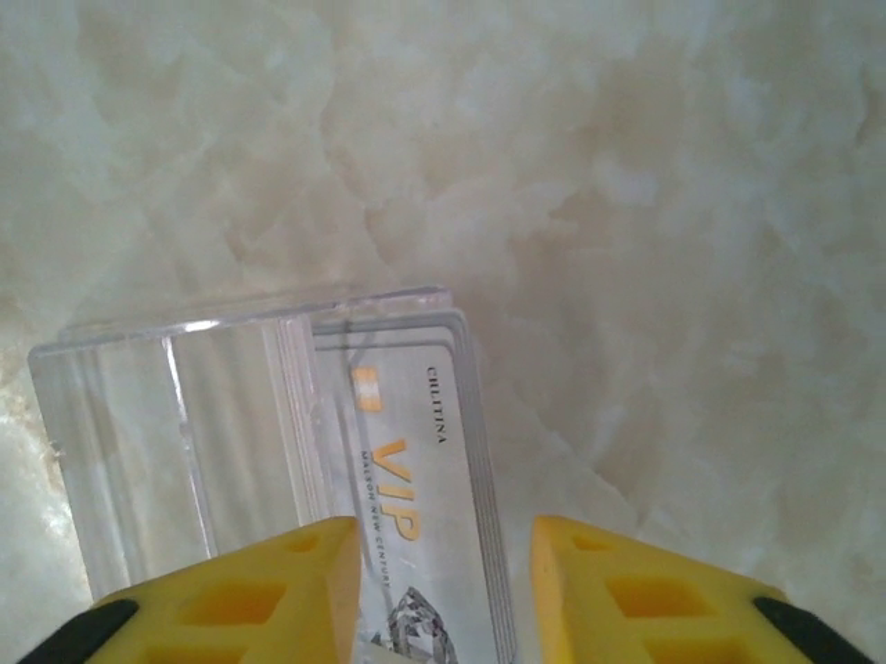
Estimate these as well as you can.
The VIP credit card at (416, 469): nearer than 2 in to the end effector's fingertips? Yes
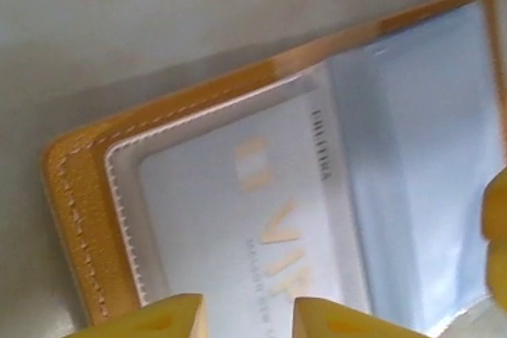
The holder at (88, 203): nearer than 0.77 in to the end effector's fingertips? No
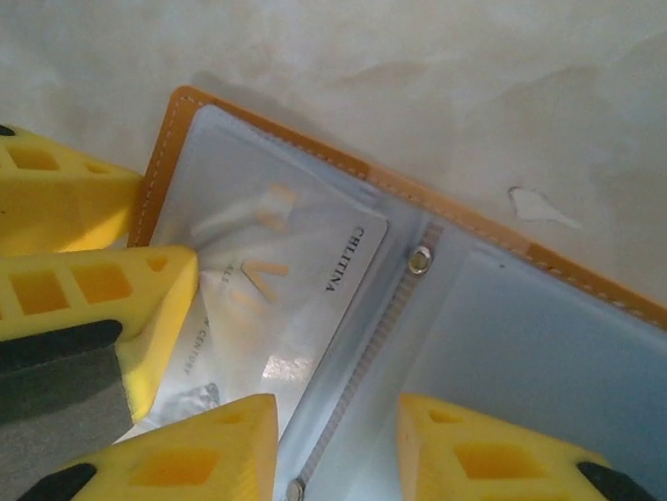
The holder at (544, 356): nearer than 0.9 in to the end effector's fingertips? No
